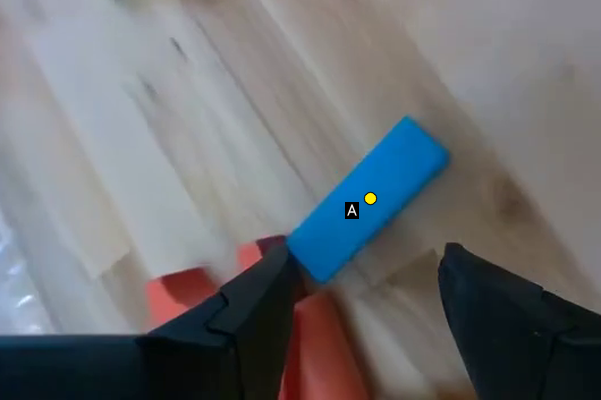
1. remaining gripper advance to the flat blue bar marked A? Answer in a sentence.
In the pointing direction, the distance still to close between the jaws and the flat blue bar marked A is 4.3 centimeters.
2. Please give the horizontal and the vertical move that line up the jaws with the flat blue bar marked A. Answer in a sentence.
For a straight-on approach to the flat blue bar marked A, shift the end effector 0.5 centimeters right and 0.5 centimeters up.
